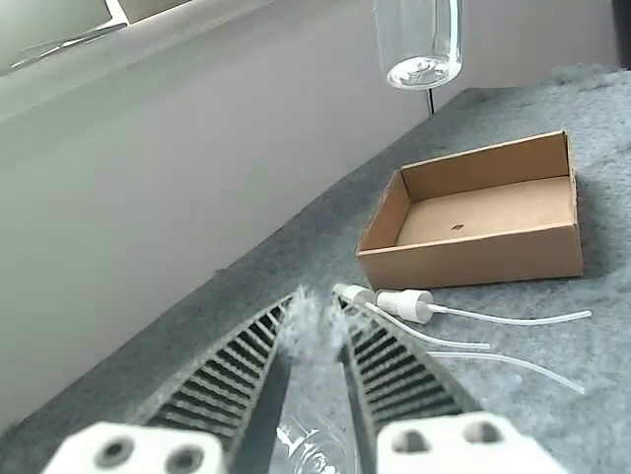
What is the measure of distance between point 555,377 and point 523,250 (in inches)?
3.45

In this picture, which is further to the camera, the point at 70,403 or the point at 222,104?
the point at 222,104

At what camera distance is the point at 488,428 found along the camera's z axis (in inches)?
3.23

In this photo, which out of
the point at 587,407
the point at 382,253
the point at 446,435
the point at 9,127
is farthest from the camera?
the point at 9,127

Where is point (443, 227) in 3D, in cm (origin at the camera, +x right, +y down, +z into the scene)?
(11.9, -0.8, 41.4)

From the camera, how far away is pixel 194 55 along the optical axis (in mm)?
479

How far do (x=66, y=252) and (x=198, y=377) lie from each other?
0.405m

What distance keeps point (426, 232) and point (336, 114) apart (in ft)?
0.845

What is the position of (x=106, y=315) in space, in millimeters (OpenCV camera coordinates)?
(-219, 83, 469)

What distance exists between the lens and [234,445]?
8.2cm

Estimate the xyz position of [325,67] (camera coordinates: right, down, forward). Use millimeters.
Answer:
(13, -219, 580)

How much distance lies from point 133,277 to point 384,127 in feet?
1.320

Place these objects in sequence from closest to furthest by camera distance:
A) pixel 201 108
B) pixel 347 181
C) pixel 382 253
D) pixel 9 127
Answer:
pixel 382 253 < pixel 9 127 < pixel 201 108 < pixel 347 181

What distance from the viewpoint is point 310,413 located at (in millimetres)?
293

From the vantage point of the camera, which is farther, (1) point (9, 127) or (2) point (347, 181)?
(2) point (347, 181)

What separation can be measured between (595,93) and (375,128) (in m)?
0.273

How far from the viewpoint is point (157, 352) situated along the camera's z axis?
0.438 metres

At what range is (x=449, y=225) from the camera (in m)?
0.414

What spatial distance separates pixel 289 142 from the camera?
56.9cm

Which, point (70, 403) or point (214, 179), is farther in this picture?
point (214, 179)

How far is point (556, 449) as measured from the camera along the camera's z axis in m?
0.212

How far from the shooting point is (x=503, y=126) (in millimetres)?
547

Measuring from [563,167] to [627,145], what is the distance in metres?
0.064
